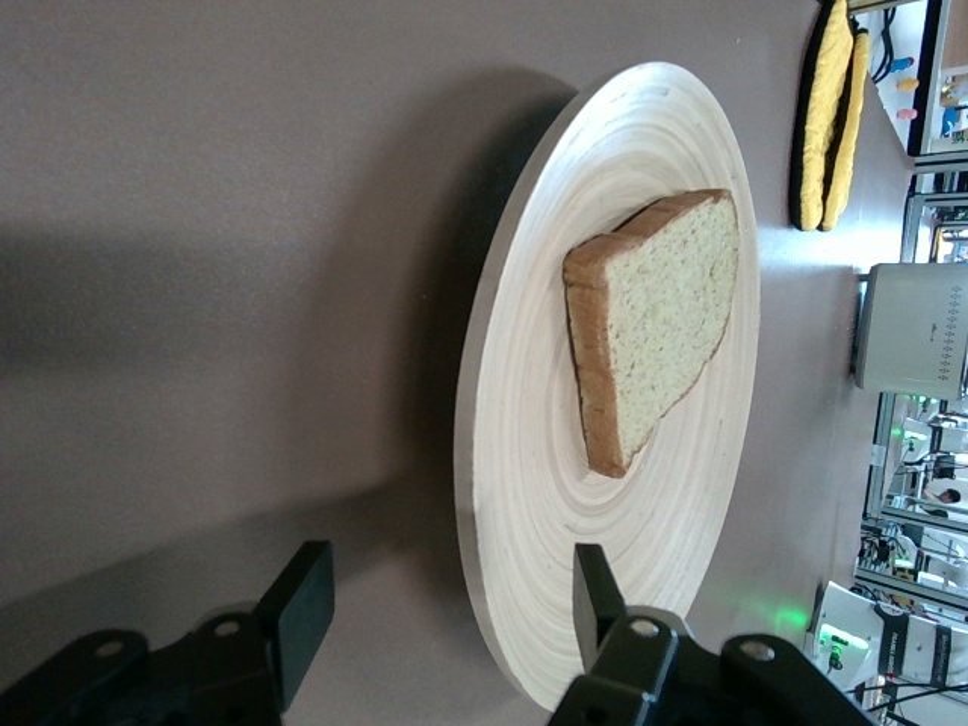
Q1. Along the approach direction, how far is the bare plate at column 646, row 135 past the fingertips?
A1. approx. 4 inches

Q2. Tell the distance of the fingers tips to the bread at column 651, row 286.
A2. approx. 7 inches

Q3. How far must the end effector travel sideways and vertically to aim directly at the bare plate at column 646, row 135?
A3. right: 3 inches, then up: 6 inches

